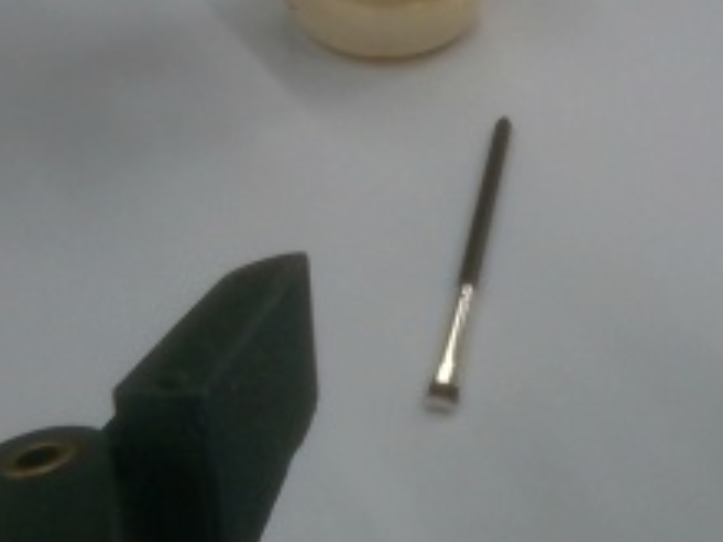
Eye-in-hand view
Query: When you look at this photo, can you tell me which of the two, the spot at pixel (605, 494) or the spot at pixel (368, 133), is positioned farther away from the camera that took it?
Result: The spot at pixel (368, 133).
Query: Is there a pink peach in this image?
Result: No.
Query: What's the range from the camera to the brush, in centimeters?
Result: 26.9 centimeters.
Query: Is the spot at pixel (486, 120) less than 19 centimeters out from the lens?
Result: No.
